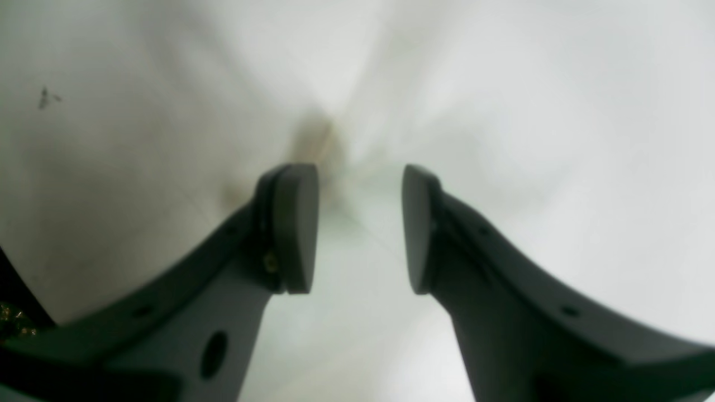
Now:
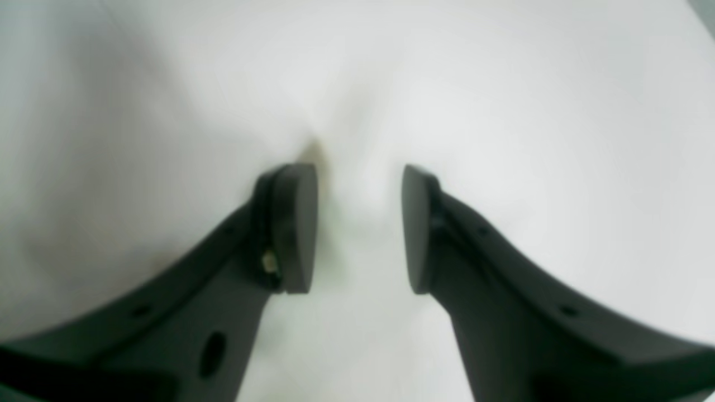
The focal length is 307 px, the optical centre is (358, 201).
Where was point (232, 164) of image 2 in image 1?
[375, 122]
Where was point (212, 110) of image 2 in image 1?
[356, 74]
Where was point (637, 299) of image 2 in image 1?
out of view
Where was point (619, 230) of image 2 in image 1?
out of view
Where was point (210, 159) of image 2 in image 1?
[357, 118]
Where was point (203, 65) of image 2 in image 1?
[346, 32]
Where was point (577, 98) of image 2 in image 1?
out of view
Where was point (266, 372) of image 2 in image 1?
[411, 295]
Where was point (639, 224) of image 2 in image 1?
out of view
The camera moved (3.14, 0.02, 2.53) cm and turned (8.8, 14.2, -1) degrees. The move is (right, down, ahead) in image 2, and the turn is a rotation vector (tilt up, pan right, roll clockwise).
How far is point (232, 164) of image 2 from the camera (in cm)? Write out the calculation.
Same point in image 1: (375, 122)
Lens distortion: small
Without the rotation = (375, 122) rotated by (-8.8, -14.2, 1) degrees = (300, 170)
Disparity in x = 300 - 232 = 68 px
Pixels from centre = 300 - 358 = -58 px
Depth = (focal length * move right - pixels from centre * move ahead) / disparity = (307 * 3.14 - (-58) * 2.53) / 68 = (963.98 - (-146.74)) / 68 = 1110.72 / 68 = 16.3 cm
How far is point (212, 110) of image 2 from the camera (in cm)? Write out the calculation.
Same point in image 1: (356, 74)
Lens distortion: small
Without the rotation = (356, 74) rotated by (-8.8, -14.2, 1) degrees = (282, 123)
Disparity in x = 282 - 212 = 70 px
Pixels from centre = 282 - 358 = -76 px
Depth = (focal length * move right - pixels from centre * move ahead) / disparity = (307 * 3.14 - (-76) * 2.53) / 70 = (963.98 - (-192.28)) / 70 = 1156.26 / 70 = 16.5 cm
